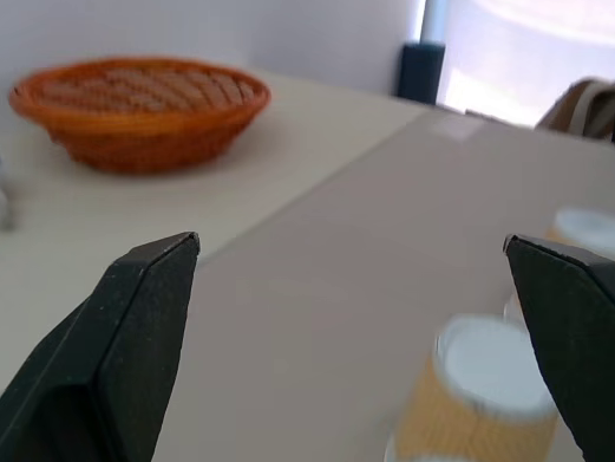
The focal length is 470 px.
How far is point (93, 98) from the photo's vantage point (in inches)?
22.54

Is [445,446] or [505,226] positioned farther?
[505,226]

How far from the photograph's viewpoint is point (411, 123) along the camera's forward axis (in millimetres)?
675

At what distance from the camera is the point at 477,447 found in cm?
17.3

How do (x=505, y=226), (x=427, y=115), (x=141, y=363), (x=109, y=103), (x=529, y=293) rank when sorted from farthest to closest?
(x=427, y=115) → (x=109, y=103) → (x=505, y=226) → (x=529, y=293) → (x=141, y=363)

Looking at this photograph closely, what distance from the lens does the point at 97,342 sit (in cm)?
6.3

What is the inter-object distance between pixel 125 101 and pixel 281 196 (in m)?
0.285

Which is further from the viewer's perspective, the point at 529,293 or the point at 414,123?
the point at 414,123

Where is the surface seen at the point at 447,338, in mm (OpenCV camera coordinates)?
(58, 44, 193)

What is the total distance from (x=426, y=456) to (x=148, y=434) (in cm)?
14.8

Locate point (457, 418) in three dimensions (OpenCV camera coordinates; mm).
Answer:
(56, 70, 173)

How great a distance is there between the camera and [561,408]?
0.082 meters

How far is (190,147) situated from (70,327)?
16.53 inches

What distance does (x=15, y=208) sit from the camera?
1.340 feet

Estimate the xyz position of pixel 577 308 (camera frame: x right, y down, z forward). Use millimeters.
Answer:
(46, 13, 78)

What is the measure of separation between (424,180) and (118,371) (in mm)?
478

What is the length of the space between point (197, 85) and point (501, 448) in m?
0.577

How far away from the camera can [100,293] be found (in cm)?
7.1

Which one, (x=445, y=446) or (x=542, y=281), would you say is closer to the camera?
(x=542, y=281)

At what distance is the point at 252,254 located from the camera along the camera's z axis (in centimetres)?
37.5

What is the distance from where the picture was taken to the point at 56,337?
65 millimetres

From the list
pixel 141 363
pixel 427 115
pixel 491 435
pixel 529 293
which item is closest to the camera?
pixel 141 363

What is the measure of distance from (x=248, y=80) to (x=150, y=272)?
1.828 ft
